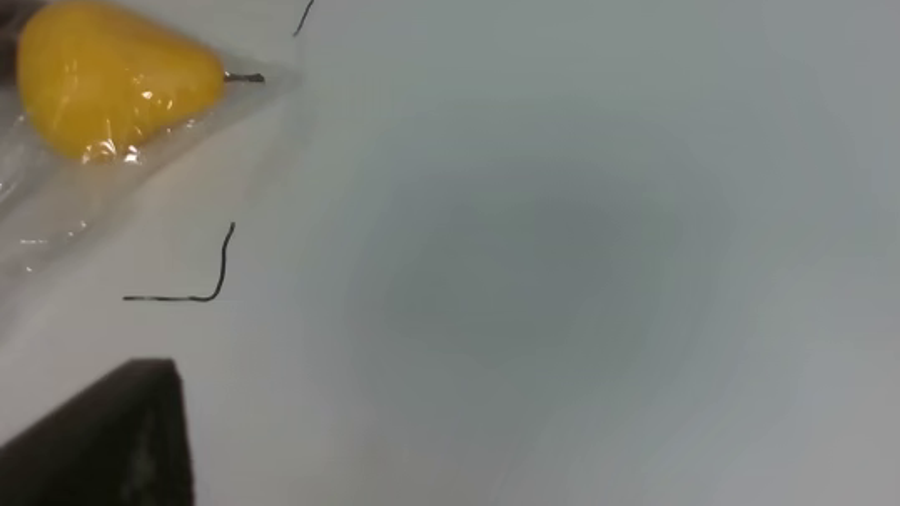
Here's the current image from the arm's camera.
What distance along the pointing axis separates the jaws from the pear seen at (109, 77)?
about 14.8in
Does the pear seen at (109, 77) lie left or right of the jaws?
left
